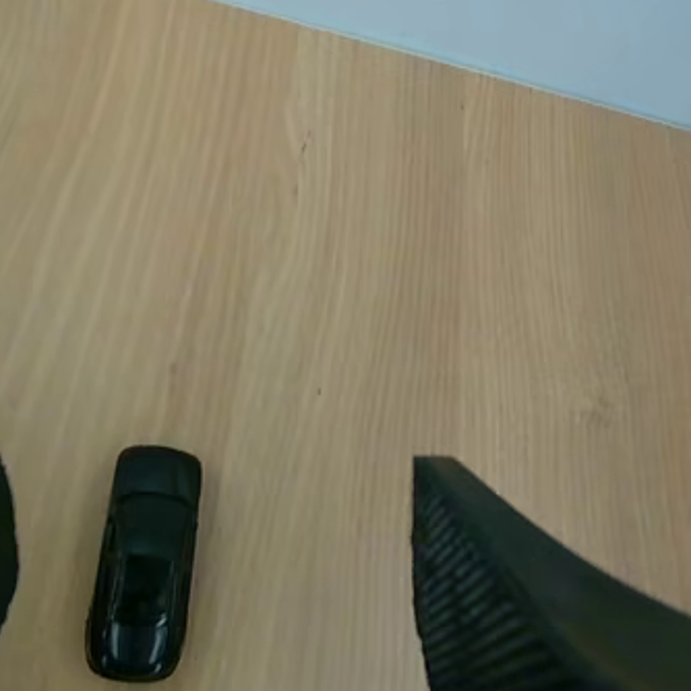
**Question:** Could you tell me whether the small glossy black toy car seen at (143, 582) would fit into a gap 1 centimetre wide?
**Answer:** nope

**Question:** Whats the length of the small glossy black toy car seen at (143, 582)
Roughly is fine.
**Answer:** 7 centimetres

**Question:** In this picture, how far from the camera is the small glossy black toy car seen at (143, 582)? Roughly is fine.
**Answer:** 22 centimetres

